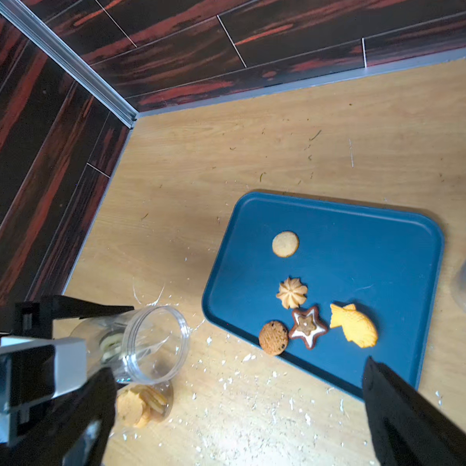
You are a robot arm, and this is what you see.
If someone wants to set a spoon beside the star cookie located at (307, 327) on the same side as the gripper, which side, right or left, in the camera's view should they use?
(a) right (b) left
b
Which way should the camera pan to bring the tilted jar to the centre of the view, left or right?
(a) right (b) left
b
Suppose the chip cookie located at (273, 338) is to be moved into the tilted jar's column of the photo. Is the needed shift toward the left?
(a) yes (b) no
a
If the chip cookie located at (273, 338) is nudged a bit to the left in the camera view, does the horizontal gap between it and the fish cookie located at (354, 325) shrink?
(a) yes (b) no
b
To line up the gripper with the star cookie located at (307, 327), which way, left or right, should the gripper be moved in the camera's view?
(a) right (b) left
a
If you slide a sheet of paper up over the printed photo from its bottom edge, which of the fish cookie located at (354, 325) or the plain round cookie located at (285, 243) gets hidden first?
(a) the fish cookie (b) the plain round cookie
a
